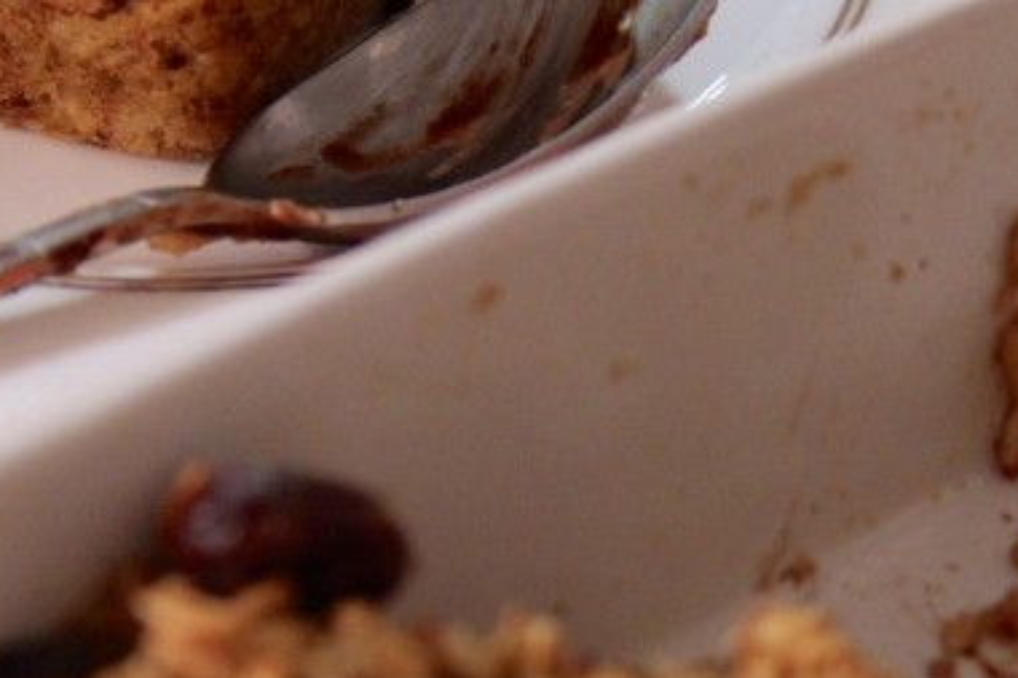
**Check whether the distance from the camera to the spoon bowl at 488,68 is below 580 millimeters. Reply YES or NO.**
YES

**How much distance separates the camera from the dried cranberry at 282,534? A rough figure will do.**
About 12 inches

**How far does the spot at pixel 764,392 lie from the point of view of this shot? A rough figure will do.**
About 14 inches

